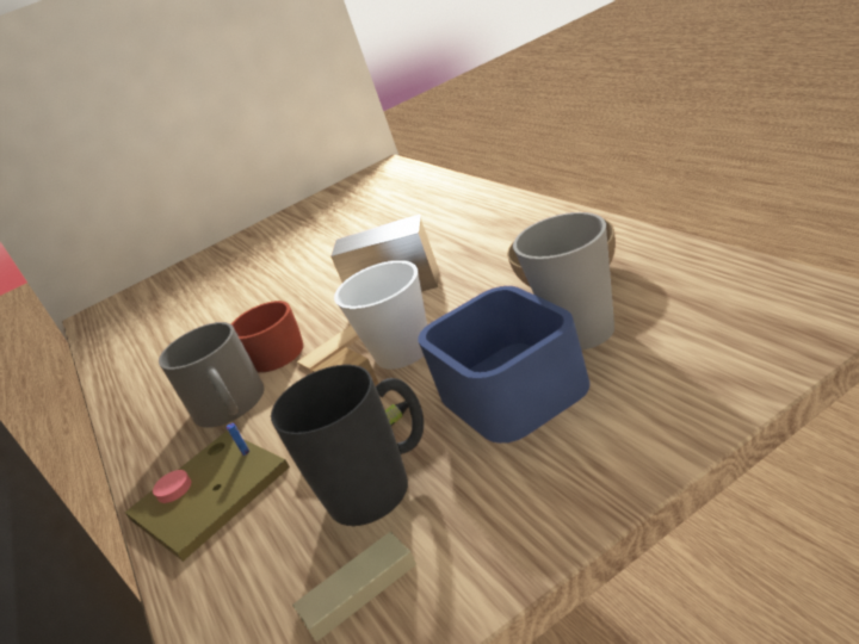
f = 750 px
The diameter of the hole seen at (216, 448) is 0.7 in.
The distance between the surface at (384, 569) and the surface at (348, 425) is 4.0 in.
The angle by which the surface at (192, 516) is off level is 0°.
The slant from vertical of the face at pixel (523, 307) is 0°.
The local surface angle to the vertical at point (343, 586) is 90°.
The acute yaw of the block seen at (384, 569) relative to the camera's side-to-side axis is 34°.
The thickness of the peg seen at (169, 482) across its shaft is 1.3 in.
